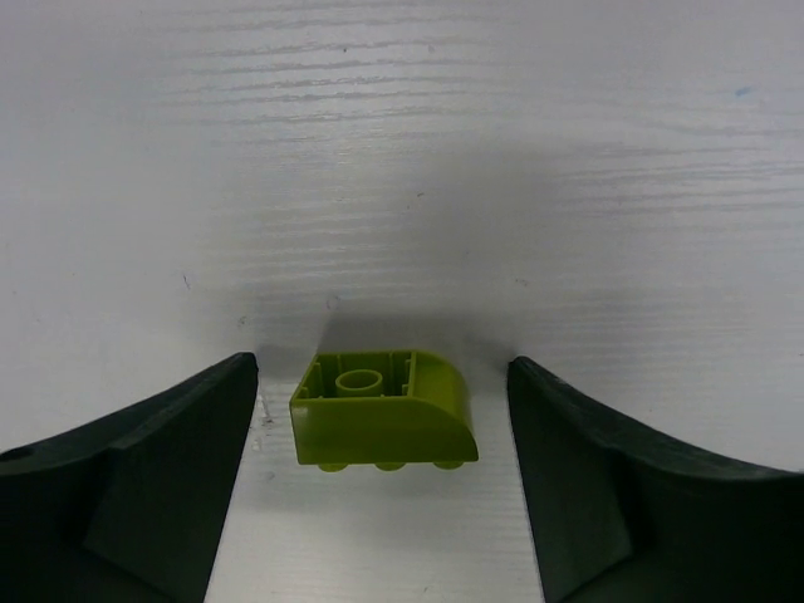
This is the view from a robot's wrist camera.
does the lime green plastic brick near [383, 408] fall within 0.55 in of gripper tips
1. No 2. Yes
1.
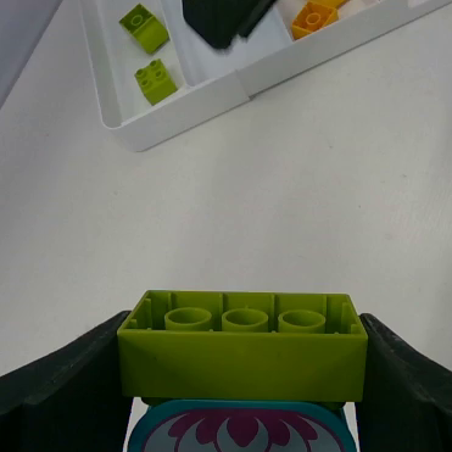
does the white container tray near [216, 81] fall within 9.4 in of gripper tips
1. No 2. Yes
1.
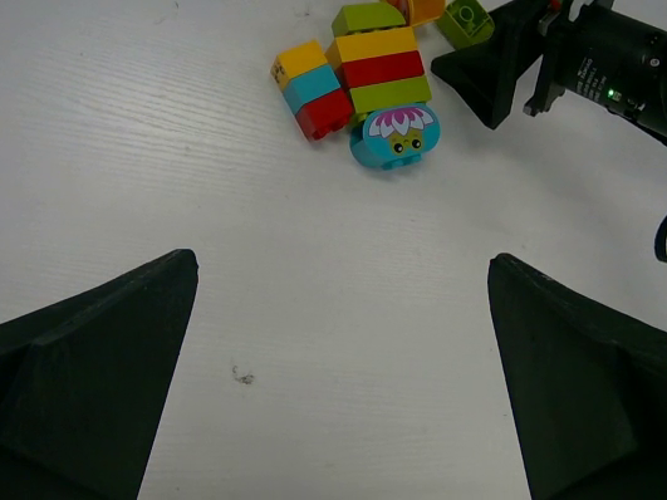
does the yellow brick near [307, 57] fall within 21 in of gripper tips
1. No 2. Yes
2.
